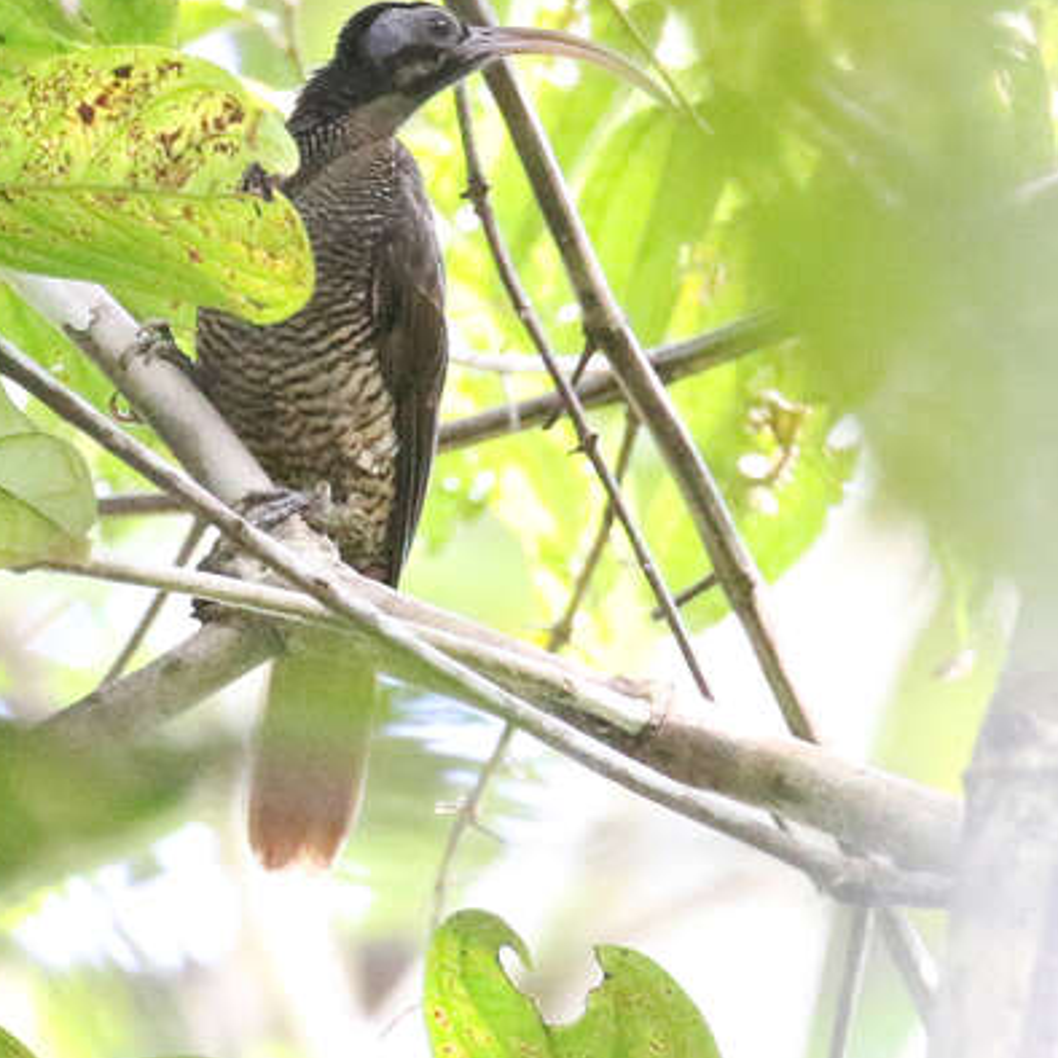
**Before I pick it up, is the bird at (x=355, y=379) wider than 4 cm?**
Yes

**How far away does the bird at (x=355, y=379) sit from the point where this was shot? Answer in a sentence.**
The depth is 127.5 cm.

